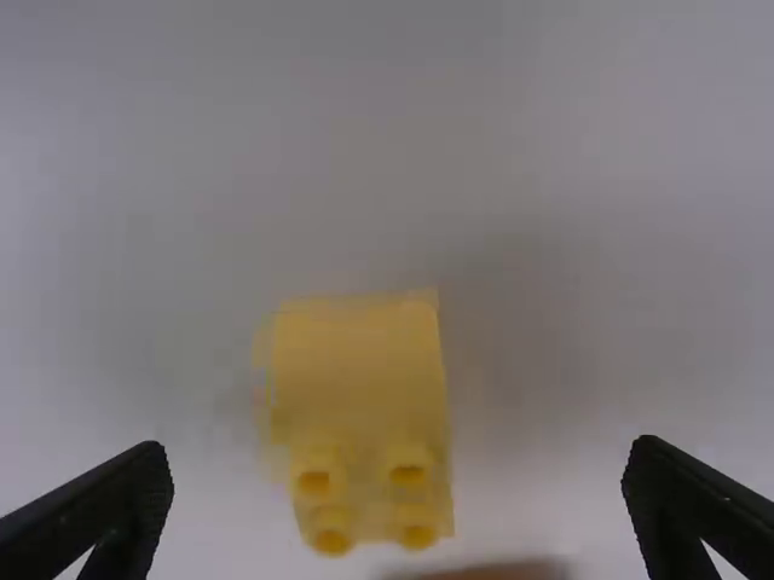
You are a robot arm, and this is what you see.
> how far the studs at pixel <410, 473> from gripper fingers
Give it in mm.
6mm
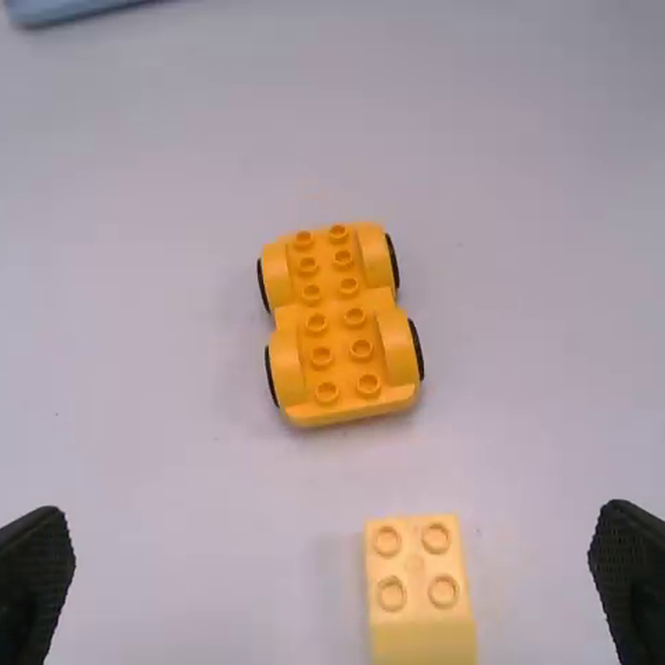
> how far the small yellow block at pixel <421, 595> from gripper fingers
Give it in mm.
96mm
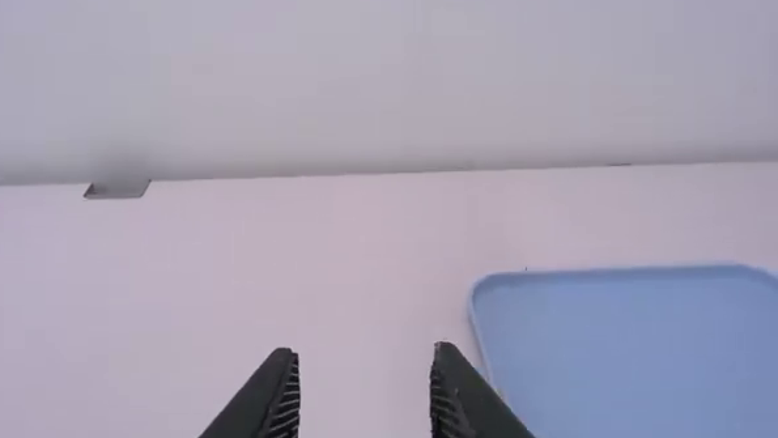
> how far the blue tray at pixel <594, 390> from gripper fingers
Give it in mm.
325mm
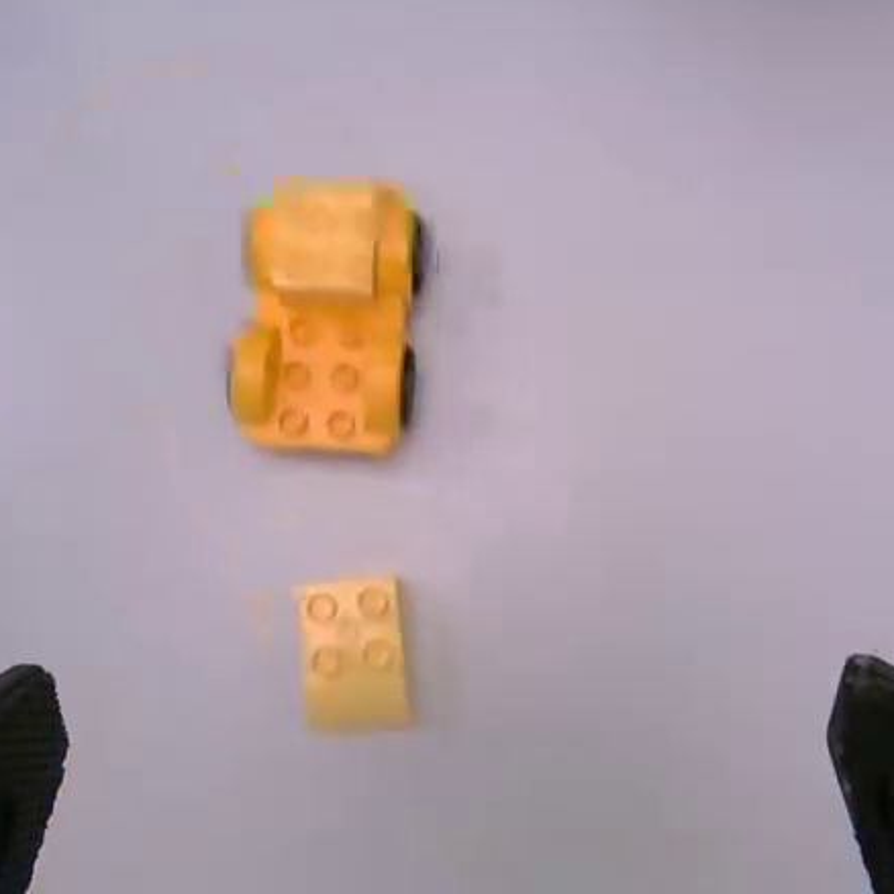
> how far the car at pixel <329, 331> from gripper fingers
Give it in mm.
192mm
